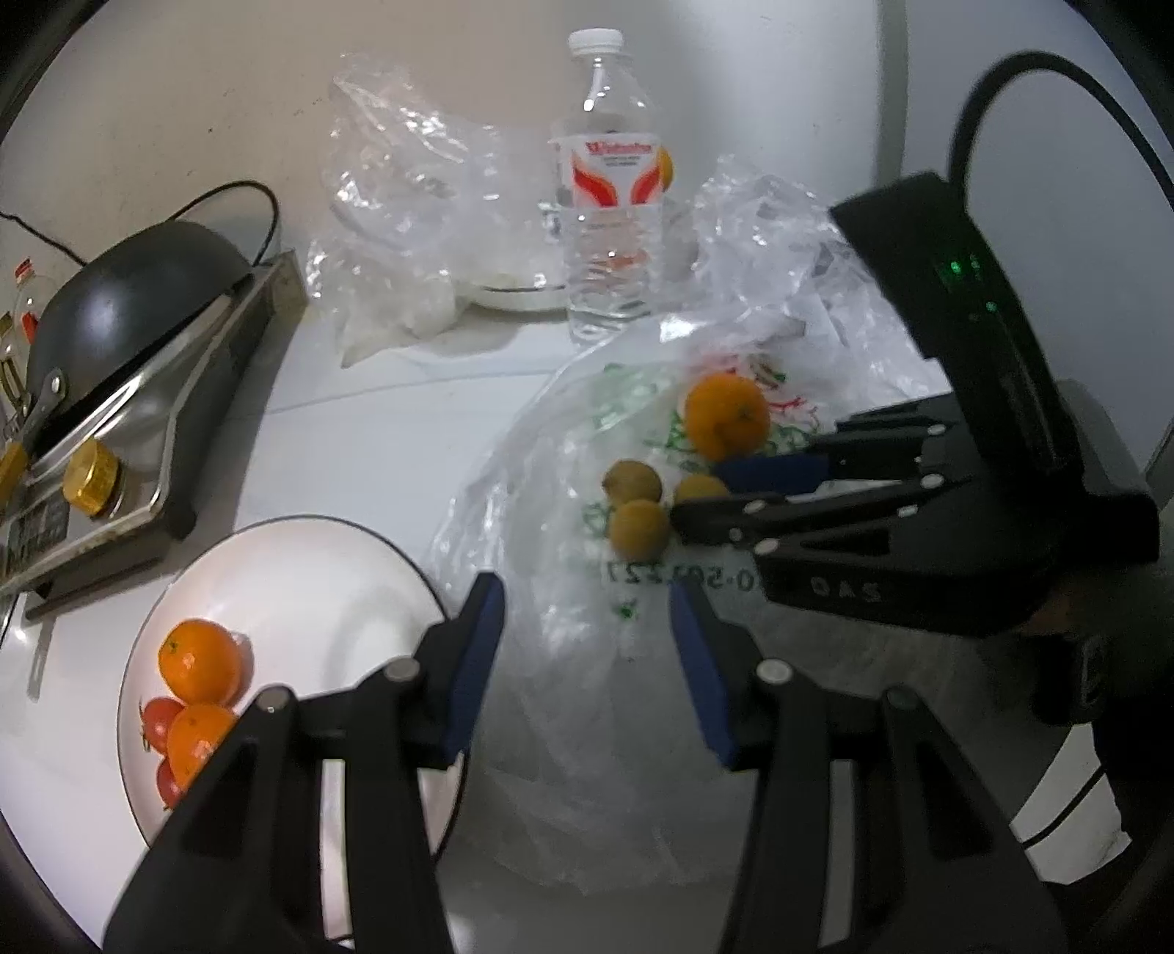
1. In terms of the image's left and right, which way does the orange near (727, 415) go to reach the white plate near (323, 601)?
Left
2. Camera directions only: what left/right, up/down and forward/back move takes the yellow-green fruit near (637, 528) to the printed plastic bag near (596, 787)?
Left by 1.7 centimetres, down by 8.1 centimetres and back by 5.3 centimetres
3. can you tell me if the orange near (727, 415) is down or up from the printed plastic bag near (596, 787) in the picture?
Up
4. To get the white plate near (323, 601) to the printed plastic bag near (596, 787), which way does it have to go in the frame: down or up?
Down
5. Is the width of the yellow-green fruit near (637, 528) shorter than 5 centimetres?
Yes
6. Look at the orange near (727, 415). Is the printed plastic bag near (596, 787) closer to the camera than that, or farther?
Closer
